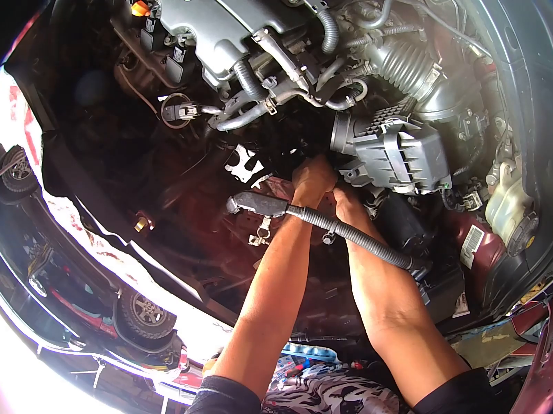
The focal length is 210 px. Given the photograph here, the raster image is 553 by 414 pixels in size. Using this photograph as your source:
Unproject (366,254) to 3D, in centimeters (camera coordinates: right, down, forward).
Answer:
(14.2, 7.5, 30.7)

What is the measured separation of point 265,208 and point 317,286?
301 mm

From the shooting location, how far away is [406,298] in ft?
0.736

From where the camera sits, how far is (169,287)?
30.4 centimetres

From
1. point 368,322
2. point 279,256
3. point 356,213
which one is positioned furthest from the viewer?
point 356,213

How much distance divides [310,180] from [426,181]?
0.200 m

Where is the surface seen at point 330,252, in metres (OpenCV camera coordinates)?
(0.160, 0.137, 0.611)

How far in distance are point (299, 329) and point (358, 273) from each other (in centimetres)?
20.8

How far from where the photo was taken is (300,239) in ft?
1.075

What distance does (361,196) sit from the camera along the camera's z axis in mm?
502

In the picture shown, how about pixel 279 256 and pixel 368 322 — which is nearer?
pixel 368 322

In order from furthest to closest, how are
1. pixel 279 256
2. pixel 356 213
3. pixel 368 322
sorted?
pixel 356 213 > pixel 279 256 > pixel 368 322

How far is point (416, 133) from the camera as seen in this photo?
0.782 feet

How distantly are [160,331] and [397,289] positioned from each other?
2.717m

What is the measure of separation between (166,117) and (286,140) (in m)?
0.353

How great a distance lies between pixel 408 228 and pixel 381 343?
19.4cm

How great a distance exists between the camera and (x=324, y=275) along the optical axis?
1.885 feet

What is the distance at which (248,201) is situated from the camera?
12.28 inches

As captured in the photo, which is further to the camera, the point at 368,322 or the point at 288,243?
the point at 288,243

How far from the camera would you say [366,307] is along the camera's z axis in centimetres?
25.7

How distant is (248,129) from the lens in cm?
40.1

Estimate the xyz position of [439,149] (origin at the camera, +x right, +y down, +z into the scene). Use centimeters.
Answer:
(20.9, -7.9, 20.8)

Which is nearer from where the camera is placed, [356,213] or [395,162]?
[395,162]
